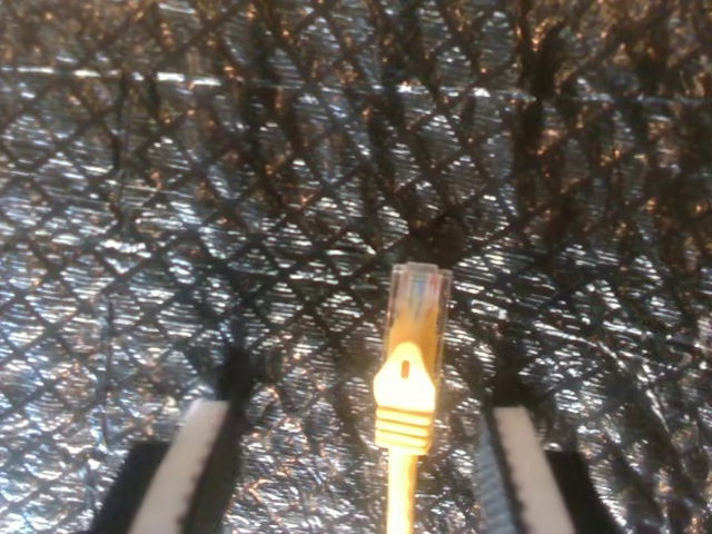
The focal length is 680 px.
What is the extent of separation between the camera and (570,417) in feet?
0.47

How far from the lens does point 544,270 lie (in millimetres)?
132

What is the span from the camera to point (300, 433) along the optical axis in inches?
5.66

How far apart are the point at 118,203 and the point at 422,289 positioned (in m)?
0.06

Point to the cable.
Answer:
(402, 490)

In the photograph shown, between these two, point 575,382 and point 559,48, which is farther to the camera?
point 575,382

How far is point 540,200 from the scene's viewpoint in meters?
0.13

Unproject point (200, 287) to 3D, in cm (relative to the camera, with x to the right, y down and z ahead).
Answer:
(-3.2, 0.5, 13.4)

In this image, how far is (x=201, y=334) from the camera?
0.14 metres

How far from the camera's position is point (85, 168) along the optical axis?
126 mm

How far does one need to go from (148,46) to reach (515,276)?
3.12 inches

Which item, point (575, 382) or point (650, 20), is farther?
point (575, 382)

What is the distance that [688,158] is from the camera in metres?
0.12

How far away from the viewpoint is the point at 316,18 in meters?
0.12

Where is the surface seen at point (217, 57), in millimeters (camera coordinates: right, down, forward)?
(-26, -36, 120)

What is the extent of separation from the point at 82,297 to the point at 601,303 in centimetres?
10.2

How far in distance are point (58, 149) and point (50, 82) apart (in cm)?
1.2
